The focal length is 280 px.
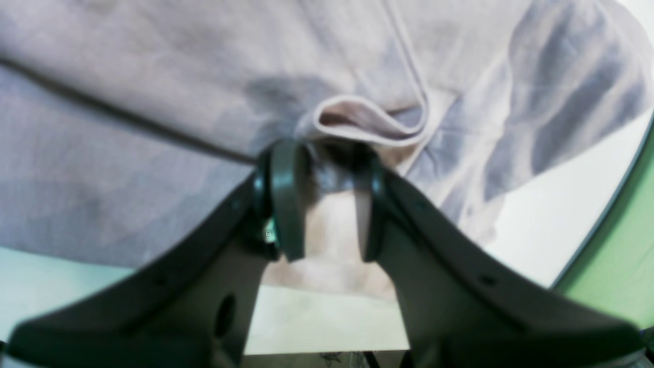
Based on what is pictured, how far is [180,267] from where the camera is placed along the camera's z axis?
61mm

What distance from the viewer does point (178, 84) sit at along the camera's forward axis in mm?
95

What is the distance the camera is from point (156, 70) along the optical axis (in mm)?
96

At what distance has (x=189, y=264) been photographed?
6.2 centimetres

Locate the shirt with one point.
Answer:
[154, 102]
